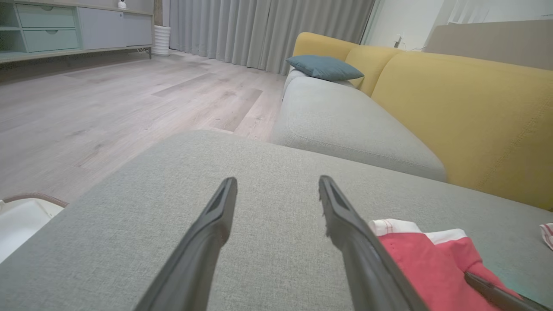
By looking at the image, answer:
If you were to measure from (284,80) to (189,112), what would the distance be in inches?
81.67

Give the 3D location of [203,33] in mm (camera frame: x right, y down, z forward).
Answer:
(-1171, -2129, 3346)

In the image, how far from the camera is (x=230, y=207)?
8.8cm

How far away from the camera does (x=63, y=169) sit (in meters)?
0.755

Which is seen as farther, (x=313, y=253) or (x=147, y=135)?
(x=147, y=135)

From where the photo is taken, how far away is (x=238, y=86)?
2271 mm

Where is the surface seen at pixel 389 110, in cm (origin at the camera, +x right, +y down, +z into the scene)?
(65.6, -31.9, 121.8)

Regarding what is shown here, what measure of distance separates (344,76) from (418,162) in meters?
1.211

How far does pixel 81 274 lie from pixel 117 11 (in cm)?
263.4

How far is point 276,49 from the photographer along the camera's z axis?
3.392m

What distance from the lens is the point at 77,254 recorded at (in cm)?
19.3

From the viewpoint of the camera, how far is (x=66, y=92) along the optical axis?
1297 millimetres

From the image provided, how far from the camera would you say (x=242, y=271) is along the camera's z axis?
0.203 m

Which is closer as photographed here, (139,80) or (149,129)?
(149,129)

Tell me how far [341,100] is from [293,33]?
2.864m

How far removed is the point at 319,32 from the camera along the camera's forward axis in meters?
3.226

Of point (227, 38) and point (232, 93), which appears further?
point (227, 38)

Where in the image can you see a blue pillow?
[325,68]
